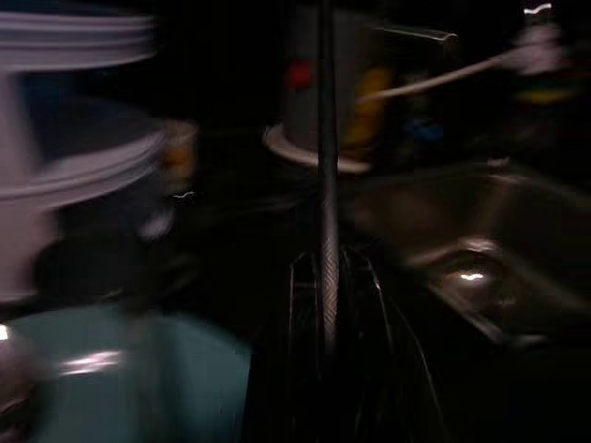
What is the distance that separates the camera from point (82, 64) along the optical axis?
10.47 inches

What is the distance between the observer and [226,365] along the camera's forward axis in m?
0.221

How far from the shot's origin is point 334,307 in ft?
0.260

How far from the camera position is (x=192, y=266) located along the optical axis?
14.53 inches

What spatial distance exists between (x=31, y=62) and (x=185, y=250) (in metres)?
0.206

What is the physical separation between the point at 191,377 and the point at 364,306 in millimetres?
172

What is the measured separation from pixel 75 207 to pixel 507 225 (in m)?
0.669

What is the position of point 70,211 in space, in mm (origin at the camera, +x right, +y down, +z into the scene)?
(-178, -4, 294)

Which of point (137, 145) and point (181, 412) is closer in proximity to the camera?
point (181, 412)

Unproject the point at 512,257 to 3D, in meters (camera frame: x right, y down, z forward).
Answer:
(0.380, 0.071, 0.665)

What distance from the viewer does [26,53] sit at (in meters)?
0.236

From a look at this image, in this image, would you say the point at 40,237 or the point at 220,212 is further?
the point at 220,212

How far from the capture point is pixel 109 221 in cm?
32.0

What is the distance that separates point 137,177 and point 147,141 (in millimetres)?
40

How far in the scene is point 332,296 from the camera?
3.21 inches

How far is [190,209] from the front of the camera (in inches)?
17.82

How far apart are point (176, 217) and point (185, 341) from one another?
229 mm

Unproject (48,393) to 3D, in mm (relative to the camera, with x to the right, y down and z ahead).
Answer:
(-131, 93, 195)

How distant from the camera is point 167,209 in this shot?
0.436m

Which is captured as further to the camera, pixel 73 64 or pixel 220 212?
pixel 220 212

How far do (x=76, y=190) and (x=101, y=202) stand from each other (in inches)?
1.07

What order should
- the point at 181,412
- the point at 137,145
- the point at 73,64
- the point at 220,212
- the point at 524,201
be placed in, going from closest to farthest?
the point at 181,412
the point at 73,64
the point at 137,145
the point at 220,212
the point at 524,201

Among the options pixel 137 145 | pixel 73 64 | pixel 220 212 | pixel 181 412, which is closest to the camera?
pixel 181 412
